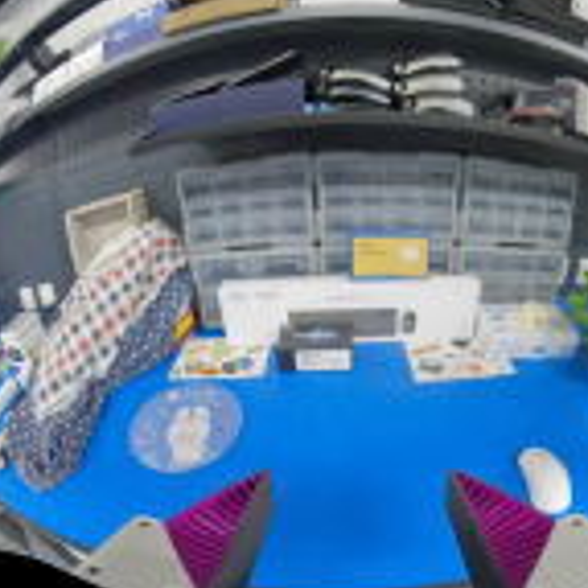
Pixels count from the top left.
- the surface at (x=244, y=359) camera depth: 730 millimetres
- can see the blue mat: true
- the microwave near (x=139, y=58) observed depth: can't see any microwave
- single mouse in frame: true
